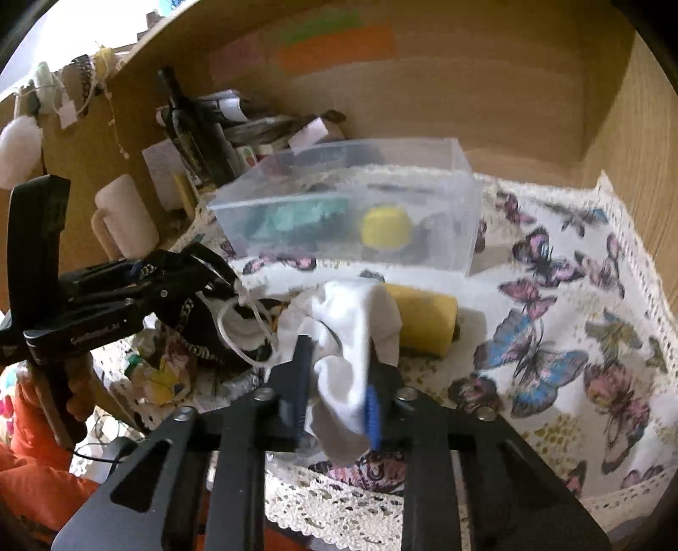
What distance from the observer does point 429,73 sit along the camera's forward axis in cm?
29.0

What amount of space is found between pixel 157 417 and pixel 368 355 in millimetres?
176

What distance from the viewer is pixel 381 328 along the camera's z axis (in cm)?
12.1

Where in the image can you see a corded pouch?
[245, 327]

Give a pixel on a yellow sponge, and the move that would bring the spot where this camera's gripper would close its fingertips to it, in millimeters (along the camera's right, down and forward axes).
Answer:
[427, 322], offset (54, -12, 15)

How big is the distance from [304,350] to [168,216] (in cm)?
51.2

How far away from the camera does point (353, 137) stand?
0.420m

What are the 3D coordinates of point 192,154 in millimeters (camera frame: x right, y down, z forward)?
(-219, -196, 330)

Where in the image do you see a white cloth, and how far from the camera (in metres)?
(348, 338), 0.106 metres

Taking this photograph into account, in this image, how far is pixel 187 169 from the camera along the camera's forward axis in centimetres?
35.2

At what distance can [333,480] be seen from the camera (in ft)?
0.339

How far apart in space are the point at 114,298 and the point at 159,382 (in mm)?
77

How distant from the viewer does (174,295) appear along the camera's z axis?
6.06 inches

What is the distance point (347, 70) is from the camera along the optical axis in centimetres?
33.2

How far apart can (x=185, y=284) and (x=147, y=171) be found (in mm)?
406

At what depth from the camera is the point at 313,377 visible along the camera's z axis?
0.096m

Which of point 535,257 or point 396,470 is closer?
point 396,470

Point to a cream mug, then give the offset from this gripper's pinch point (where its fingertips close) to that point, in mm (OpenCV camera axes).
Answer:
(123, 215), offset (-356, -146, 198)

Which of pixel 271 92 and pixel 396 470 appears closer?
pixel 396 470

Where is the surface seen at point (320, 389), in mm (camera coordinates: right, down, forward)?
(-4, 41, 92)

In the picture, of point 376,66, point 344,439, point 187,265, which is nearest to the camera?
point 344,439
